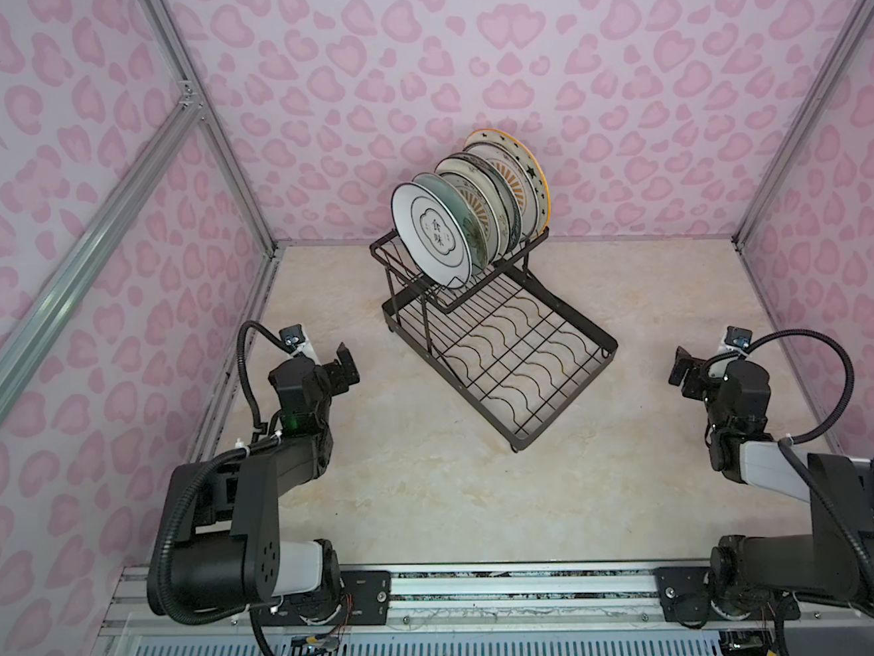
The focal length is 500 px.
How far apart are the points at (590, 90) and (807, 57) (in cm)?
39.6
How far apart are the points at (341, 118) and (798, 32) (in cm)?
86.8
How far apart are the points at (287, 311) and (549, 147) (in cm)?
68.5
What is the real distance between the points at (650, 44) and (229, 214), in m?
0.94
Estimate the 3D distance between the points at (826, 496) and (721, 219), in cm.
88.1
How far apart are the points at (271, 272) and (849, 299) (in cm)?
122.9
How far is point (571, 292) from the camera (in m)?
1.13
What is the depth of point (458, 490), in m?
0.86
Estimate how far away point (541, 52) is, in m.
0.92
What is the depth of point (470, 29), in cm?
89.3
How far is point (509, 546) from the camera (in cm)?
79.9
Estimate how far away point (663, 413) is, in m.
0.94
